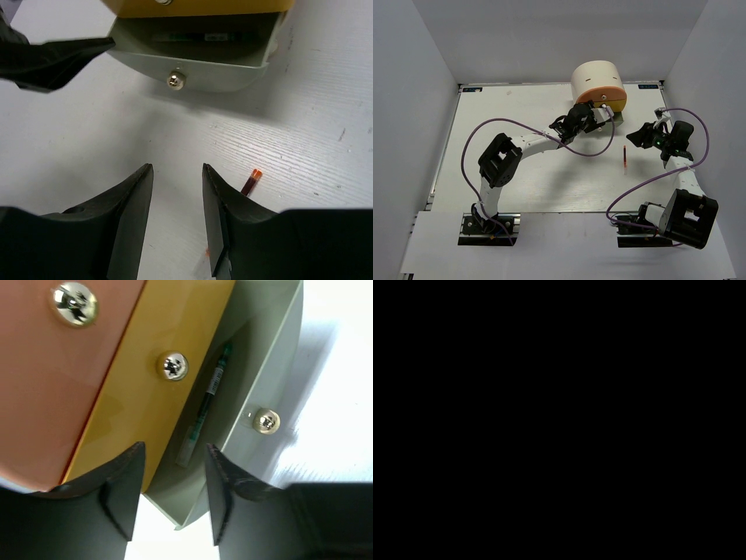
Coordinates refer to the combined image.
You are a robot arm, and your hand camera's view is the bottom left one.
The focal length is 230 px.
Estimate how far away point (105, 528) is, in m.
0.078
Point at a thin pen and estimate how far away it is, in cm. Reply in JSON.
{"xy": [204, 411], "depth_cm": 24.2}
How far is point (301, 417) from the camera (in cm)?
23.4
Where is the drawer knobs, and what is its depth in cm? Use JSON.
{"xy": [173, 366], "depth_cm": 16.0}
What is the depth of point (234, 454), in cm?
19.3
